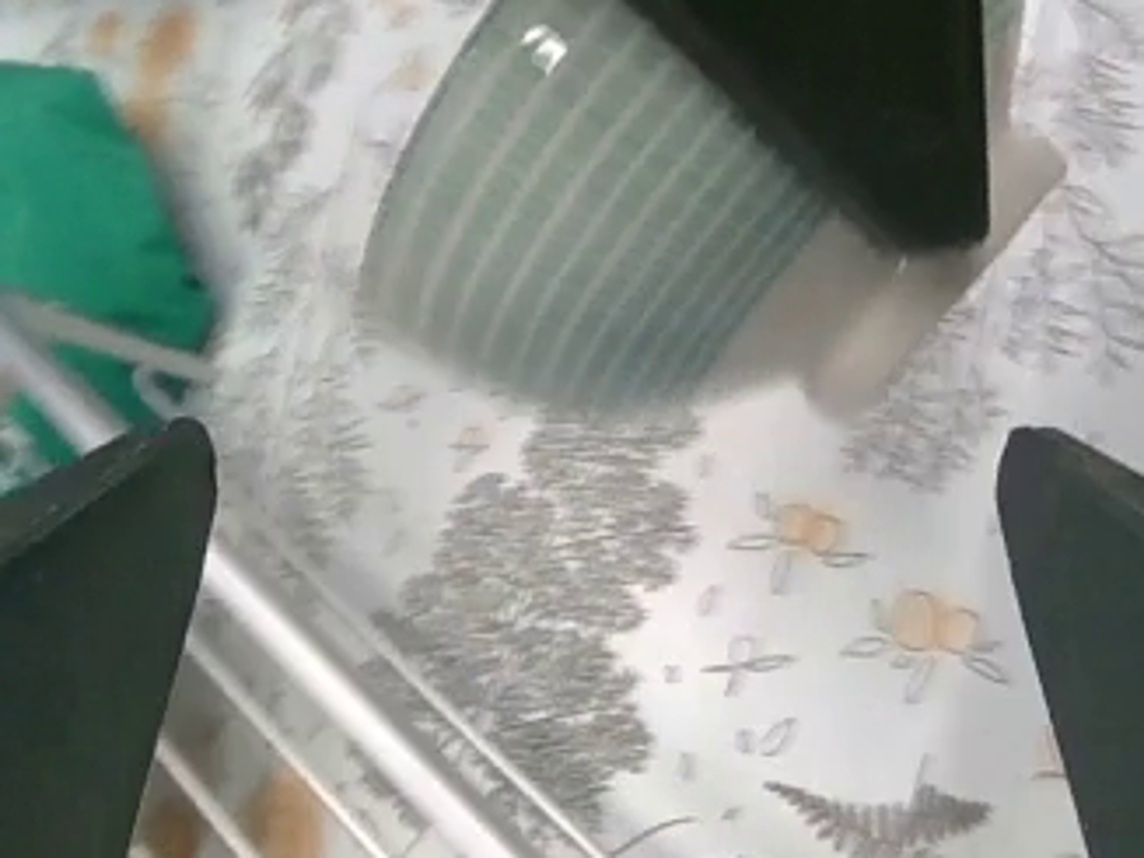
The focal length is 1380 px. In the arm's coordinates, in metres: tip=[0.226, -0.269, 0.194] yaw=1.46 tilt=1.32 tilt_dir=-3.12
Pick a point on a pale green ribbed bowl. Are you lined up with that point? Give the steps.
Pale green ribbed bowl: at (606, 208)
Spot straight below the gripper: (997, 669)
Gap right in the image ≈ 0.007 m (measured in the arm's xy plane; from this camera angle, the point appears left of the landing spot)
Gap up in the image ≈ 0.023 m
Image right, in the arm's axes = (cos(yaw), sin(yaw)) = (cos(1.46), sin(1.46)) = (0.111, 0.994)
Image up, in the arm's axes = (-sin(yaw), cos(yaw)) = (-0.994, 0.111)
Move = gap right · image right + gap up · image up = 0.007 · (0.111, 0.994) + 0.023 · (-0.994, 0.111) = (-0.022, 0.010) m
New position = tip + move = (0.226, -0.269) + (-0.022, 0.010) = (0.204, -0.259) m
Length of the move = √((-0.022)² + 0.010²) = 0.024 m
Lined up (within 0.02 m)? 0.024 ≥ 0.02, so no
